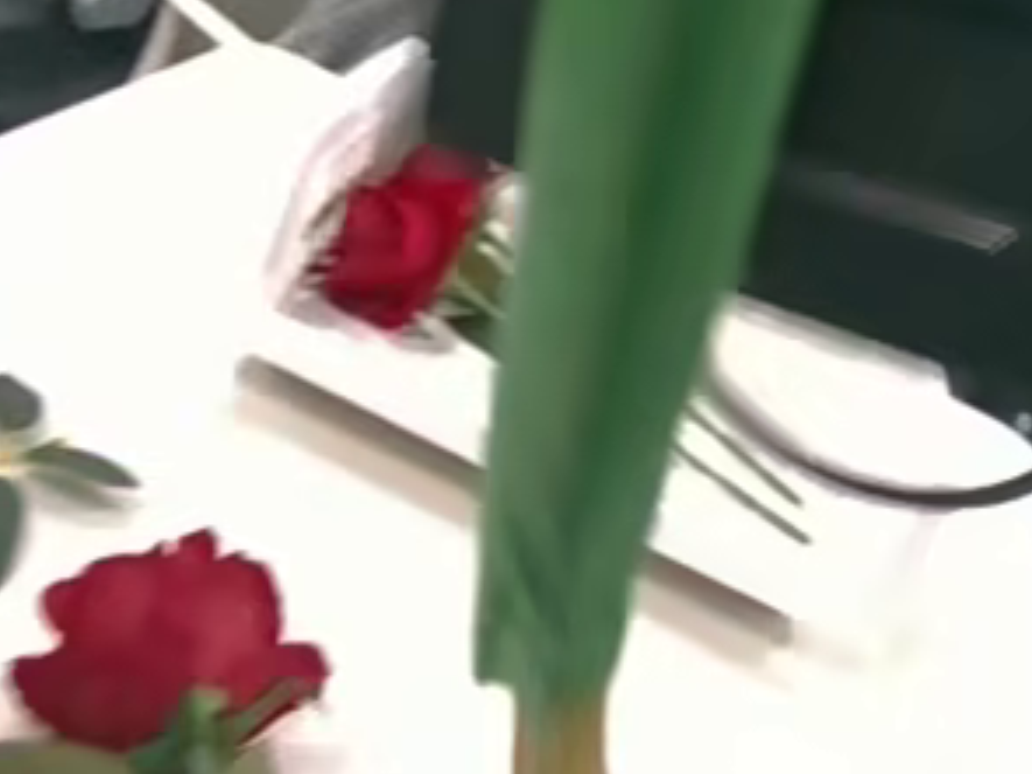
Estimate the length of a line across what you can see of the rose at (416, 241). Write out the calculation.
True size ≈ 6.5 cm
Opposite edges: (347, 207), (456, 262)
Size in the image = √((456 - 347)² + (262 - 207)²) = 122 px
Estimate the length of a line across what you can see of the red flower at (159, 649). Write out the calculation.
True size ≈ 8.0 cm
Opposite edges: (19, 689), (278, 617)
Size in the image = √((278 - 19)² + (689 - 617)²) = 269 px
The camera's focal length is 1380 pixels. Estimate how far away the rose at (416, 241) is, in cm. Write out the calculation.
Depth = focal length · true size / size in the image = 1380 · 6.5 / 122 = 73.5 cm
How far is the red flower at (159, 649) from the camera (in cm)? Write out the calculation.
Depth = focal length · true size / size in the image = 1380 · 8.0 / 269 = 41.0 cm
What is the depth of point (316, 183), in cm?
70.3
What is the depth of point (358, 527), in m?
0.60
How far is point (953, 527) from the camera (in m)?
0.89
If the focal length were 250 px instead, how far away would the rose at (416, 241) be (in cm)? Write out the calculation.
Depth = focal length · true size / size in the image = 250 · 6.5 / 122 = 13.3 cm
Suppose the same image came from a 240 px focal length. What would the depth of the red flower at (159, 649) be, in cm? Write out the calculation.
Depth = focal length · true size / size in the image = 240 · 8.0 / 269 = 7.1 cm
